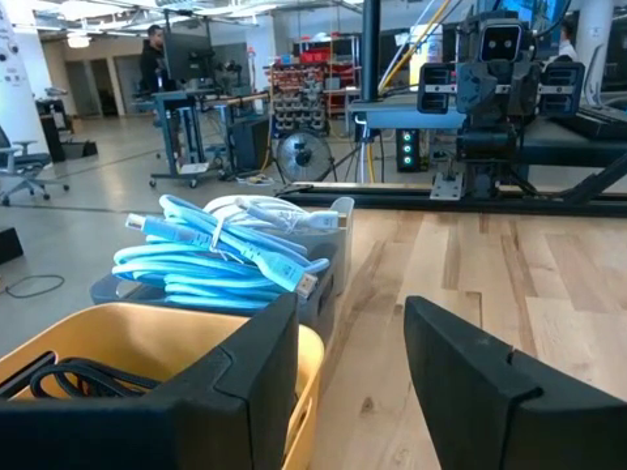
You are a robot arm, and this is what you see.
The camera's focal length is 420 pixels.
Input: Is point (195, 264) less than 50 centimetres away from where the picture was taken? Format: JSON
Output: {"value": true}
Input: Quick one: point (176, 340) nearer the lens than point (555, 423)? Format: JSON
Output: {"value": false}
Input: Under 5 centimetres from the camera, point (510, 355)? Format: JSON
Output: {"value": false}
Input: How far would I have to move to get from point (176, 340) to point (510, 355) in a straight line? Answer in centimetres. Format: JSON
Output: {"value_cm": 29.7}
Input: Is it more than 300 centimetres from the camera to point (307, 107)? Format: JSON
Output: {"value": true}
